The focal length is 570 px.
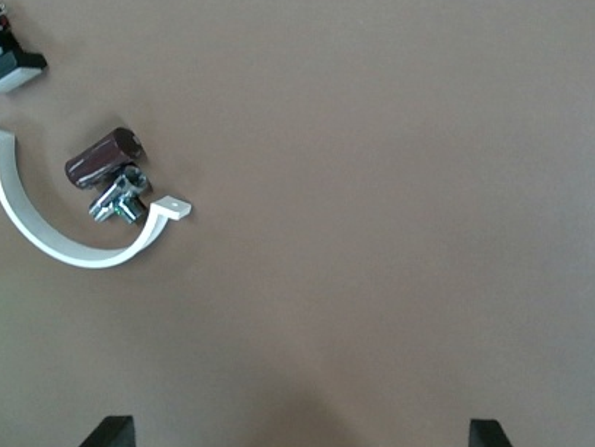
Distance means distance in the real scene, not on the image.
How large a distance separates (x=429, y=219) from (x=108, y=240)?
0.291m

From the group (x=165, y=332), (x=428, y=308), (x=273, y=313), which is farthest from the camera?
(x=165, y=332)

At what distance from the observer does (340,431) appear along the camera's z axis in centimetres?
54.1

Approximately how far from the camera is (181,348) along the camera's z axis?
0.554 m

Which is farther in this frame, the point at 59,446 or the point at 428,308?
the point at 59,446

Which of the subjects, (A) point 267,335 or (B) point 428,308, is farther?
(A) point 267,335

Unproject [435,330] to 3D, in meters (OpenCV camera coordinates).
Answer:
(0.119, 0.092, 0.477)

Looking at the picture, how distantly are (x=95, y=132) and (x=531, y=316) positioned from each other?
1.303 feet

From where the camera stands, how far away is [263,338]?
1.724 feet

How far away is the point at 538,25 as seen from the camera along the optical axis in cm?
37.6

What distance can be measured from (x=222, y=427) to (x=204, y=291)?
0.510ft

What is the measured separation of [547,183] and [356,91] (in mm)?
159

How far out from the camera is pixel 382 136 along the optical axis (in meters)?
0.431

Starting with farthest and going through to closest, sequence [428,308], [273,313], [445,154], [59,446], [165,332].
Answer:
1. [59,446]
2. [165,332]
3. [273,313]
4. [428,308]
5. [445,154]

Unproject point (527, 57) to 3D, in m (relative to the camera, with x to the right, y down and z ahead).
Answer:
(0.160, -0.115, 0.384)

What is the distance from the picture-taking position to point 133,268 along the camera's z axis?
1.756 feet

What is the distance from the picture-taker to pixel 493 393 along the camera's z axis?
484 millimetres

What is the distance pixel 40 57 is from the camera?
480mm

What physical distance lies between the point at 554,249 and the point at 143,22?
0.364 m

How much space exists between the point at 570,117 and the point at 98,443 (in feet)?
1.225

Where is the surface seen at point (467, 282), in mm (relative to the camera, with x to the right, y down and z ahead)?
(139, 48, 454)

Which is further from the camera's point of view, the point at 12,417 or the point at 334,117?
the point at 12,417

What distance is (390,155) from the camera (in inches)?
17.09
